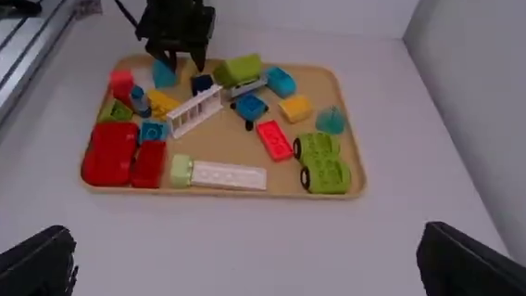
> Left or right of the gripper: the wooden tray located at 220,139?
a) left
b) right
a)
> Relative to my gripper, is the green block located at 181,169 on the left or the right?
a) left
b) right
a)
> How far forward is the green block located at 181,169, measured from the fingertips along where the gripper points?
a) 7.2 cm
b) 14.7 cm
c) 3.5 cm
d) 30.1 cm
d)
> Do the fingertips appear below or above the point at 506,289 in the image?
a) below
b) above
b)
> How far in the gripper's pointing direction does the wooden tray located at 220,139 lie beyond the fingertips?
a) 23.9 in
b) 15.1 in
b)
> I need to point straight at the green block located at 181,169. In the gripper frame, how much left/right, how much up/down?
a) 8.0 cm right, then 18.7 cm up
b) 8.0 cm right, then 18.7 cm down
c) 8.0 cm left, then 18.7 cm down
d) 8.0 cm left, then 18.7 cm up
c)
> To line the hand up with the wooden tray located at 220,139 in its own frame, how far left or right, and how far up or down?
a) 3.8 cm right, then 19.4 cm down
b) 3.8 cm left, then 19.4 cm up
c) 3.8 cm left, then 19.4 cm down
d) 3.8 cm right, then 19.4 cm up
c)
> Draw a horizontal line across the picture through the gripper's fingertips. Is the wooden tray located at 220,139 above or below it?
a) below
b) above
b)
